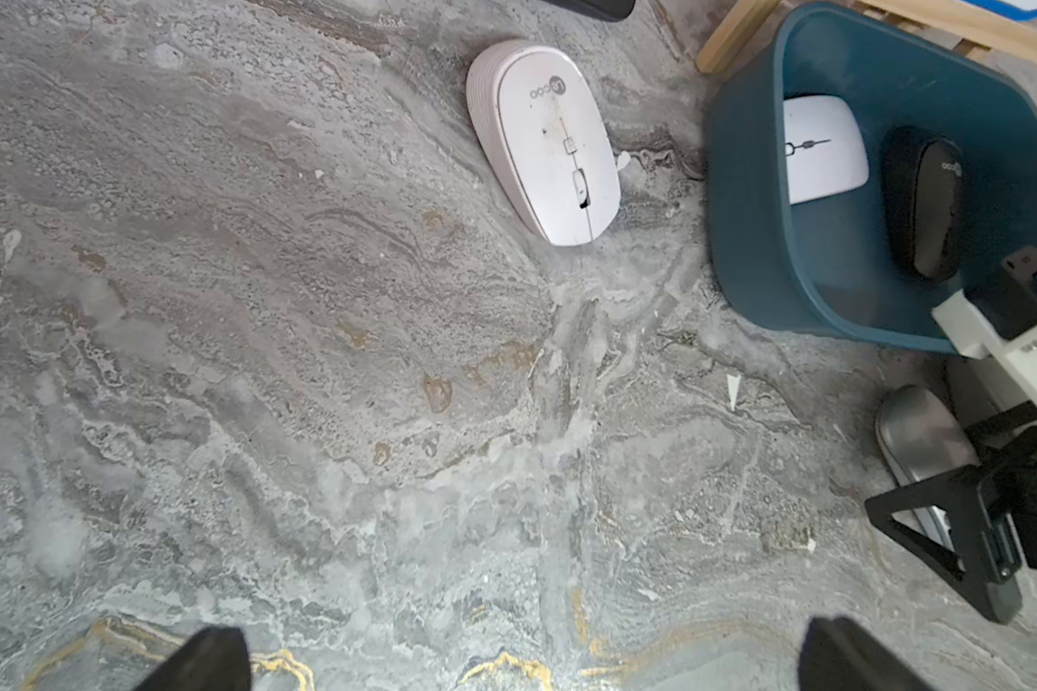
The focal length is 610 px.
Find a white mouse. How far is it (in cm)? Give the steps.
Position in the image: (531, 104)
Edge pixels: (492, 164), (600, 117)
Apparent span = √((600 - 492)² + (164 - 117)²) = 118 px
Real span ≈ 5.6 cm
Depth = focal length · real span / apparent span = 610 · 5.6 / 118 = 28.9 cm
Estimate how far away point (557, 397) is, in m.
0.29
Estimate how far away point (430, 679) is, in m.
0.24
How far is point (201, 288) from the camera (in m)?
0.23
